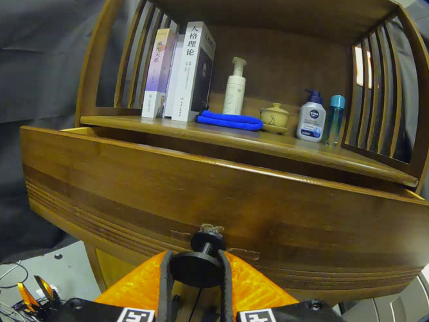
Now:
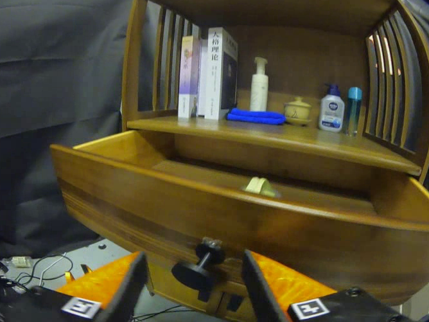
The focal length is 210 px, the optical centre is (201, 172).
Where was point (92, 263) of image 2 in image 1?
[46, 274]
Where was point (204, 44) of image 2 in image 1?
[180, 39]
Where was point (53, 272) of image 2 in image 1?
[8, 281]
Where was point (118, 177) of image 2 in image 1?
moved
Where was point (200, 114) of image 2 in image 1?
[166, 115]
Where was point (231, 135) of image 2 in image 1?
[200, 135]
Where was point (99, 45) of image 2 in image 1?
[72, 39]
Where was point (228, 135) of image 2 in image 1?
[196, 134]
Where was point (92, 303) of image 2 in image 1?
on the gripper
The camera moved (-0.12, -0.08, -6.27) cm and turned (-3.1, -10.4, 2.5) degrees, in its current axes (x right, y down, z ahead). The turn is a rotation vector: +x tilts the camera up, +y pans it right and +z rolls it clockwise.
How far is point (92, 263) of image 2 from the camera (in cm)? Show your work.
In image 1: (46, 274)
Lens distortion: too large to triangulate
Depth ≈ 77.0 cm
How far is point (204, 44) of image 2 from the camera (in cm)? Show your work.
In image 1: (180, 39)
Lens distortion: too large to triangulate
Depth ≈ 42.5 cm
